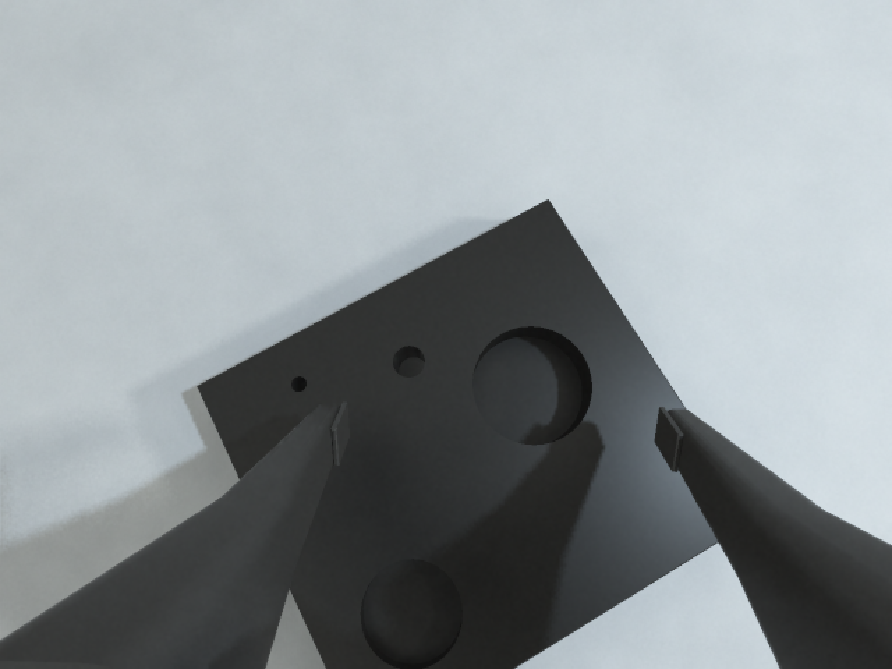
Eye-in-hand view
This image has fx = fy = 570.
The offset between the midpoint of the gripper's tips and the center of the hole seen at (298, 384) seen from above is 62 mm.
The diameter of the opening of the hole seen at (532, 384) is 37 mm.
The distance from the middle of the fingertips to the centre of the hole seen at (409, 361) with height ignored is 34 mm.
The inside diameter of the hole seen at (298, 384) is 5 mm.
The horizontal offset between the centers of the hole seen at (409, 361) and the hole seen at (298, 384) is 35 mm.
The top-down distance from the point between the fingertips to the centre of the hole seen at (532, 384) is 18 mm.
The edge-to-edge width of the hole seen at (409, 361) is 10 mm.
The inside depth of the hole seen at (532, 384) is 15 mm.
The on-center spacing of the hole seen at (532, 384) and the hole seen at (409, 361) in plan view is 39 mm.
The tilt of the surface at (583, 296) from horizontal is 0°.
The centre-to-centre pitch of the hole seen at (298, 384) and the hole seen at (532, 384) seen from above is 73 mm.
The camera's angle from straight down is 13°.
